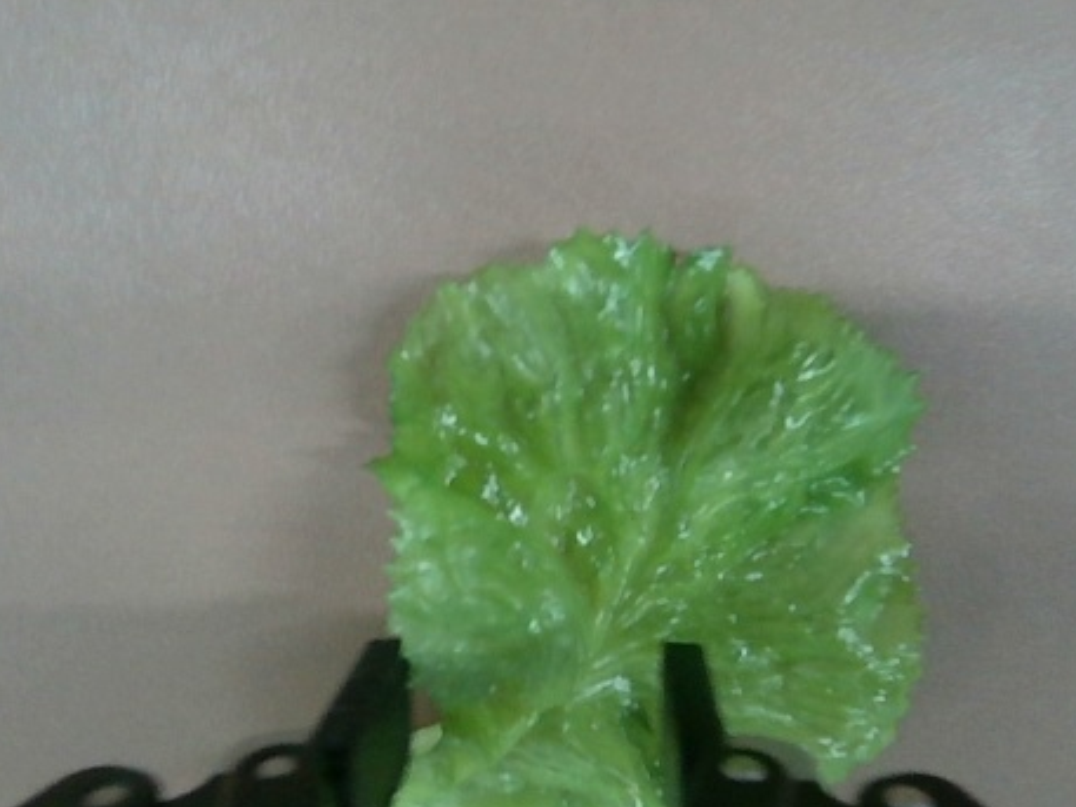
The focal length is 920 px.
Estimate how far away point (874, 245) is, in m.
0.191
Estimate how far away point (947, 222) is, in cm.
19.2
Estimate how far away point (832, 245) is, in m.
0.190
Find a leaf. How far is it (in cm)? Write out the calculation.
Position in the image: (641, 558)
Opposite edges: (390, 580), (917, 589)
Size in pixels = √((917 - 390)² + (589 - 580)²) = 527 px
True size ≈ 10.8 cm
Depth = focal length · true size / size in pixels = 920 · 10.8 / 527 = 18.9 cm
